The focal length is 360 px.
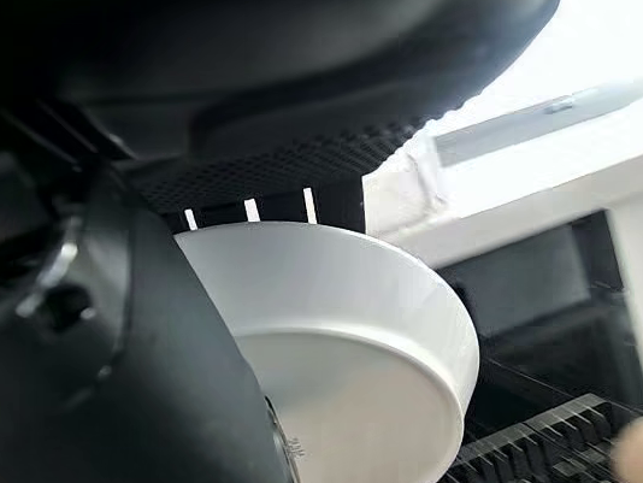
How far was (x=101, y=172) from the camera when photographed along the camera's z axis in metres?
0.05

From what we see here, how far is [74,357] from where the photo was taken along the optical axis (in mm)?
41

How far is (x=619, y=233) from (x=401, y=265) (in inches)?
13.59

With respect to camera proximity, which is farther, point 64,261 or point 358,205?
point 358,205

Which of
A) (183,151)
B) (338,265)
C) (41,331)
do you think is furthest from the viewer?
(338,265)

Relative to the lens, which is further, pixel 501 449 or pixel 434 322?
pixel 501 449

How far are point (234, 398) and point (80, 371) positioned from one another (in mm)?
25

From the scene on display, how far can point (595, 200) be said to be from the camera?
0.33 m

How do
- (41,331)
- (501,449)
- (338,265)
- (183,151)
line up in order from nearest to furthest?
(41,331)
(183,151)
(338,265)
(501,449)

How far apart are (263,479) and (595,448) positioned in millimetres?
420

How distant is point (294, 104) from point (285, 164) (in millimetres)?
18

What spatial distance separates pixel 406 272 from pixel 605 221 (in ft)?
1.09

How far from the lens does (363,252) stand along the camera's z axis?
0.10 metres

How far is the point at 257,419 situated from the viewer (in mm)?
64

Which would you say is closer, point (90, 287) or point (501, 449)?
point (90, 287)

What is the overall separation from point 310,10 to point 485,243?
328 millimetres

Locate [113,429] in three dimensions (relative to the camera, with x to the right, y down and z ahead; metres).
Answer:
(-0.026, 0.024, 0.044)

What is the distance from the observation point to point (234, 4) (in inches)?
1.70

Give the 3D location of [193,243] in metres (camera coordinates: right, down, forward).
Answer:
(-0.032, 0.001, 0.089)

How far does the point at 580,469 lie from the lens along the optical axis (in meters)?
0.34

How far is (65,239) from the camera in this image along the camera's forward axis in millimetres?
43

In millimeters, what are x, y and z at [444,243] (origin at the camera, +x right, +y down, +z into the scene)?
(112, 2, 331)

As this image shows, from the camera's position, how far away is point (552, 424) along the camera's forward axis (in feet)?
1.13
